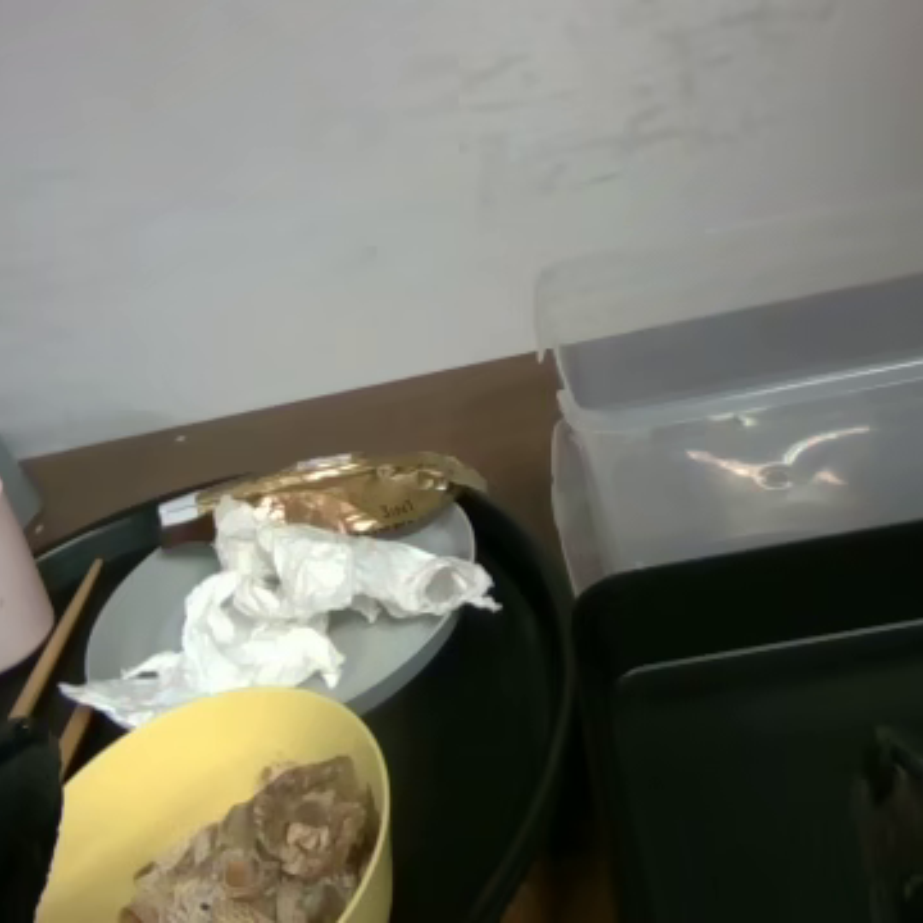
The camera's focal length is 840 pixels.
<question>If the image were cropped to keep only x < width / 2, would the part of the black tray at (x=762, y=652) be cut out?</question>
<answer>yes</answer>
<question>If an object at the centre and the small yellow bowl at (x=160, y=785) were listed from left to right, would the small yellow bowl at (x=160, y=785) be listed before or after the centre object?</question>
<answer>before</answer>
